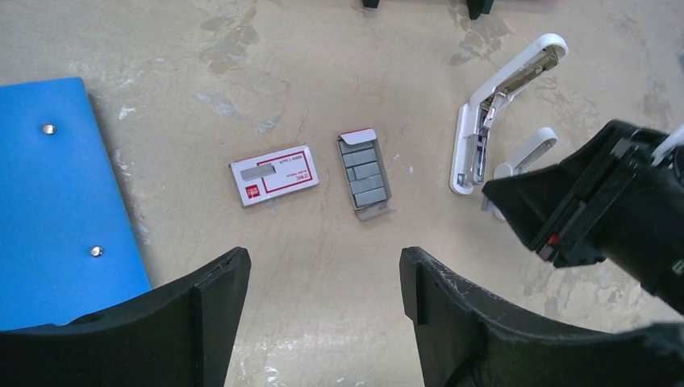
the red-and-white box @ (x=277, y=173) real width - 3.7 centimeters.
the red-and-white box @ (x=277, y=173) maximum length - 6.8 centimeters.
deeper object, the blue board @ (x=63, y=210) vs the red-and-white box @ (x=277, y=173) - The red-and-white box.
